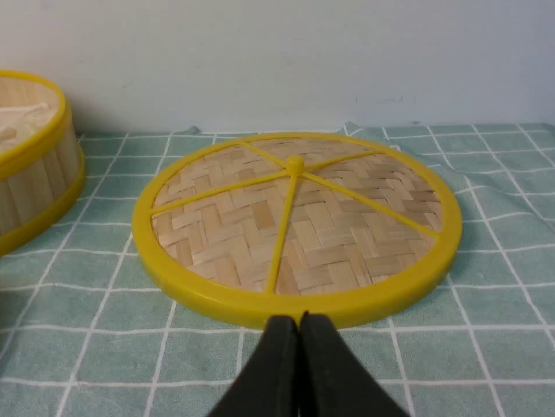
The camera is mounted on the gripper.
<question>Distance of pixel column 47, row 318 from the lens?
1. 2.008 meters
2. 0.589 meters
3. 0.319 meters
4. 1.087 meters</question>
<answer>3</answer>
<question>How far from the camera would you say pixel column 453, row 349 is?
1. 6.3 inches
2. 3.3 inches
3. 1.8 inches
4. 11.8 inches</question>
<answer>4</answer>
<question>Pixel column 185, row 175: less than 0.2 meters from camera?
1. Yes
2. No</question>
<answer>2</answer>
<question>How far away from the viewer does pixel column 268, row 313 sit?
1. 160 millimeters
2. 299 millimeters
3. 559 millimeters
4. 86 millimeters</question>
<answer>2</answer>
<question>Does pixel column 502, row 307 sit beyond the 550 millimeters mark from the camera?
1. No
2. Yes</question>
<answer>1</answer>
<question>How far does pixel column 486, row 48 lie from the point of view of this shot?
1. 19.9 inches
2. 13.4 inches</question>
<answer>1</answer>
